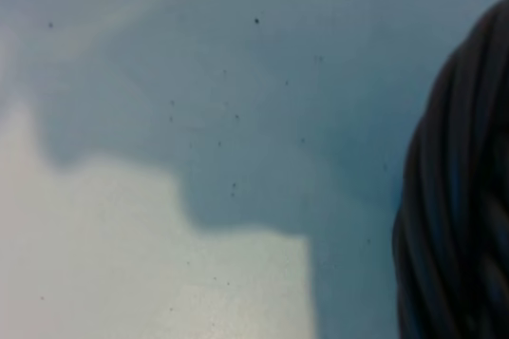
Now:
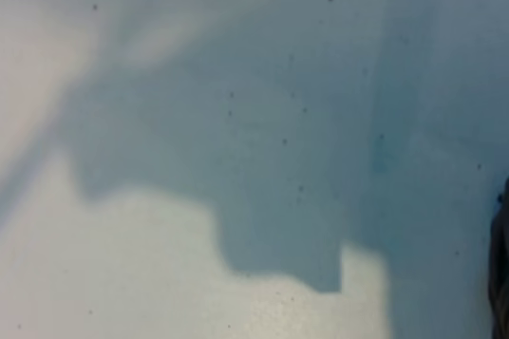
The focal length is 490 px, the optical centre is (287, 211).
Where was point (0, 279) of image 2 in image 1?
out of view
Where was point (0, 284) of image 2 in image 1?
out of view
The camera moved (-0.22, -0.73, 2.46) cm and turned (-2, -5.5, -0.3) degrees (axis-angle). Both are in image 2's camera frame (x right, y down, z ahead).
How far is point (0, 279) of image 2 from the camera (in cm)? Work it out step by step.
Same point in image 1: out of view, so can't triangulate
Depth by eye ≈ 15.4 cm
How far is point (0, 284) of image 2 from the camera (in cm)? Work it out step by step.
Same point in image 1: out of view, so can't triangulate
Depth by eye ≈ 15.5 cm
